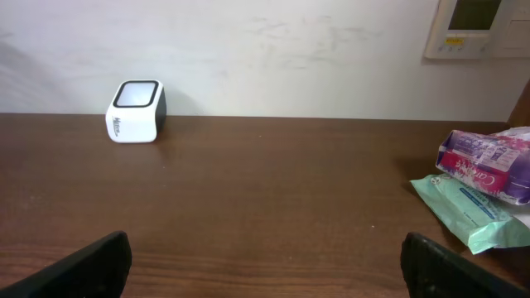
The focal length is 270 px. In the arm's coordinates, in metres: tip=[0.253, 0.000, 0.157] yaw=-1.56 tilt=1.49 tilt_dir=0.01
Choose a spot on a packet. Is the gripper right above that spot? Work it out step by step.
Packet: pixel (489, 161)
Where the gripper would land: below the image
Error right in the image ≈ 0.252 m
Error up in the image ≈ 0.186 m
Image right, in the arm's axes = (cos(yaw), sin(yaw)) = (cos(-1.56), sin(-1.56)) = (0.011, -1.000)
Image up, in the arm's axes = (-sin(yaw), cos(yaw)) = (1.000, 0.011)
Move = error right * image right + error up * image up = 0.252 * (0.011, -1.000) + 0.186 * (1.000, 0.011) = (0.189, -0.250) m
Goal = tip + move = (0.253, 0.000) + (0.189, -0.250) = (0.442, -0.250) m
Length of the move = sqrt(0.189^2 + (-0.250)^2) = 0.313 m
Lined up (within 0.02 m)? 0.313 >= 0.02, so no
